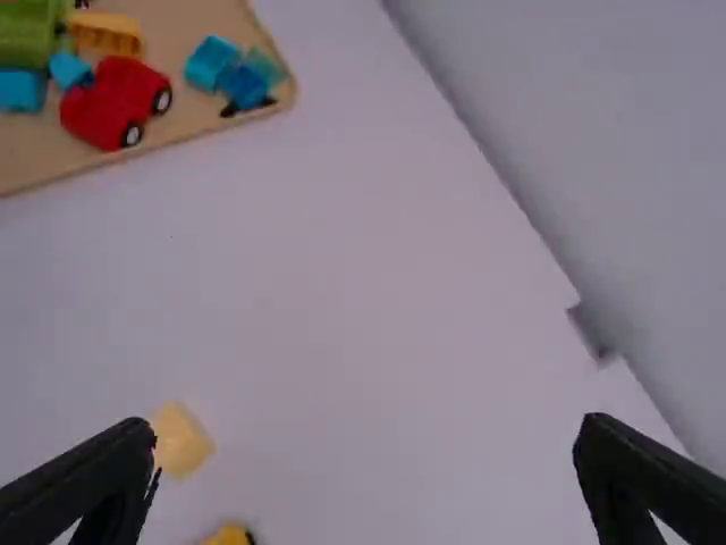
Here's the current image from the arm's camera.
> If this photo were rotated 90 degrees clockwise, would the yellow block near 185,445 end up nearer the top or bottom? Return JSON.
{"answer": "top"}
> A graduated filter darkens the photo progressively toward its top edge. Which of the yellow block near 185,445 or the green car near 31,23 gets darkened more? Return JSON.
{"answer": "the green car"}
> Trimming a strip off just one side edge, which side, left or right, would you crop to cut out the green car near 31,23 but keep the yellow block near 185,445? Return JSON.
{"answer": "left"}
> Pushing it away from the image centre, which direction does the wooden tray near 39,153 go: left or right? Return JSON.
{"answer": "left"}
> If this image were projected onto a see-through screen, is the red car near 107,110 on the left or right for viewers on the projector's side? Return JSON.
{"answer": "left"}
